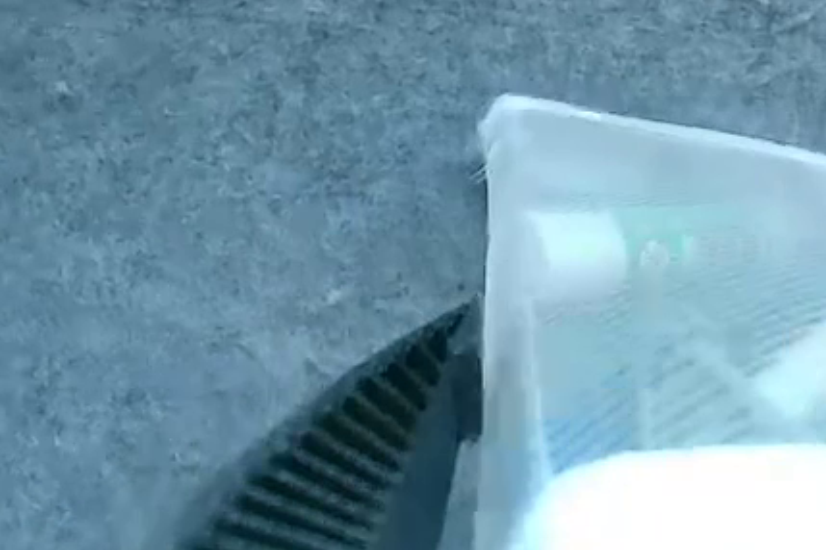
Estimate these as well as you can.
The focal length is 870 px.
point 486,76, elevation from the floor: 0 centimeters
